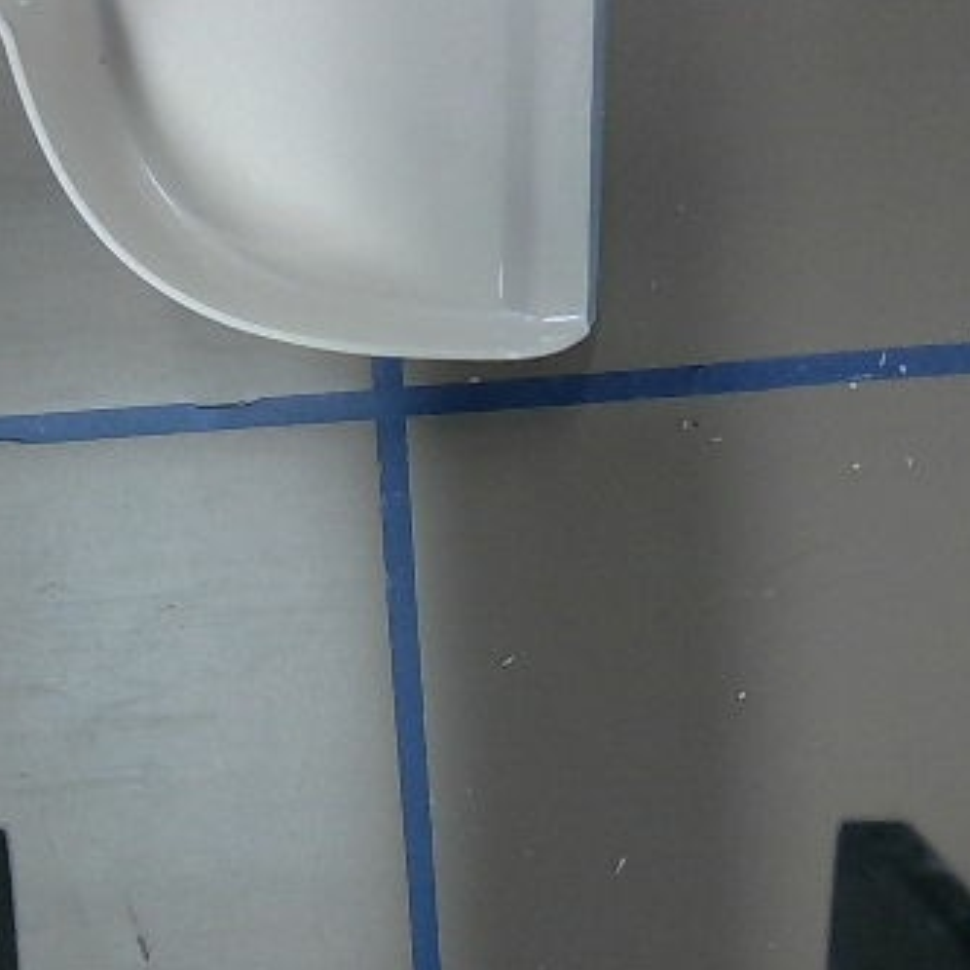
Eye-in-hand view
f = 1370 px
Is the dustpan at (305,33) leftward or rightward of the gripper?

Left

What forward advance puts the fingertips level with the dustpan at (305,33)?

Roughly 10.9 in

